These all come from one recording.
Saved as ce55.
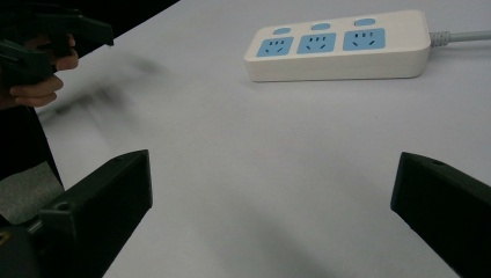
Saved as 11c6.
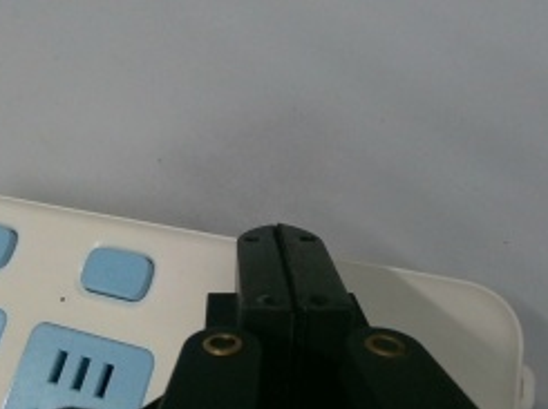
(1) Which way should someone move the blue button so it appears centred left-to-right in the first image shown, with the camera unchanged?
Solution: left
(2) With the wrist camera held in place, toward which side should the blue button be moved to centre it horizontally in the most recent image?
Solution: right
